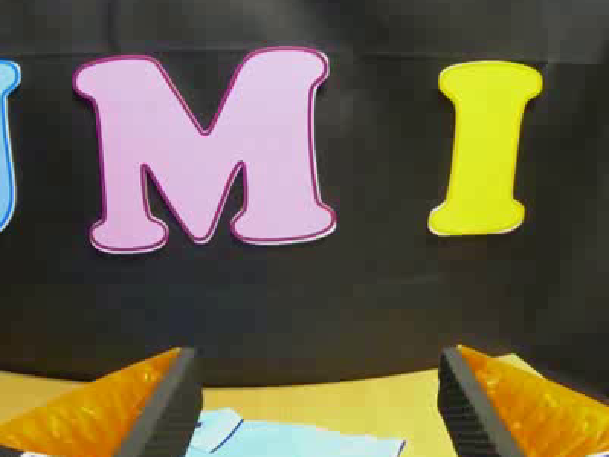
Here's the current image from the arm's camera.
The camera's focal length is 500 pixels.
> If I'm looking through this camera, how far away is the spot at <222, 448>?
0.623 meters
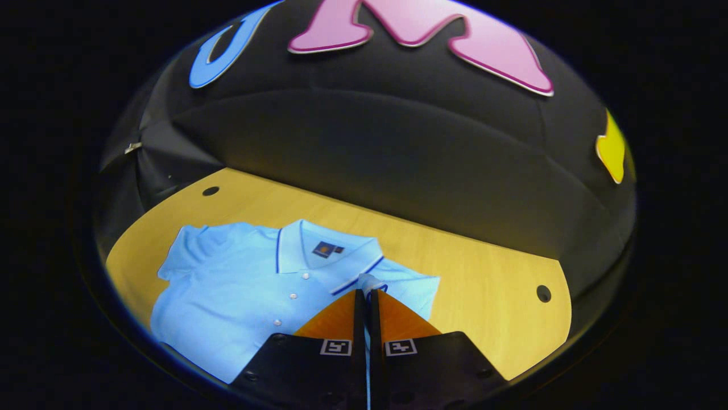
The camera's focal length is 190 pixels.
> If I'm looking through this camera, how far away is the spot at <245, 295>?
0.166 meters
